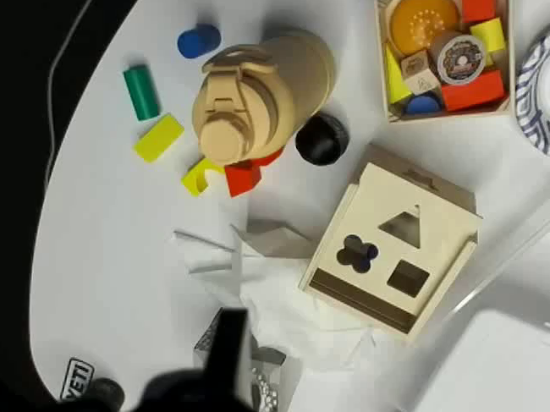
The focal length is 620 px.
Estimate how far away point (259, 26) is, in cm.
71.0
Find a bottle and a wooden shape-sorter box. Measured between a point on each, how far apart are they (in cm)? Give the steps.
Bottle: at (268, 83), depth ≈ 51.7 cm
Wooden shape-sorter box: at (399, 239), depth ≈ 64.7 cm
Gap across the image ≈ 18.1 cm
Depth gap = 64.7 - 51.7 = 13.0 cm
Straight-line distance = √(gap across the image² + depth gap²) = √(18.1² + 13.0²) = 22.3 cm
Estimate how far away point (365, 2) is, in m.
0.674
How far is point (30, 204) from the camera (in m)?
1.854
